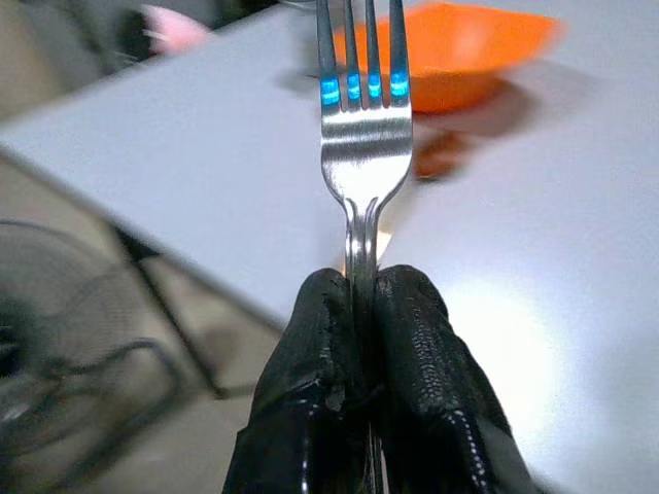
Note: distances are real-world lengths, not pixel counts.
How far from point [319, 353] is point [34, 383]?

97.7 cm

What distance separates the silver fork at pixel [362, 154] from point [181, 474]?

86.1 cm or so.

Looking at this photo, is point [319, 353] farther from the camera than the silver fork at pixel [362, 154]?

nope

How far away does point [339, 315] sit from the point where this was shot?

That's 7.4 cm.

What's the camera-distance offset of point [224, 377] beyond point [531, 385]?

About 68.0 cm.

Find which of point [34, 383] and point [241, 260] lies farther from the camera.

Point [34, 383] is the more distant one.

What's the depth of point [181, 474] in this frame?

Maybe 78.3 cm.

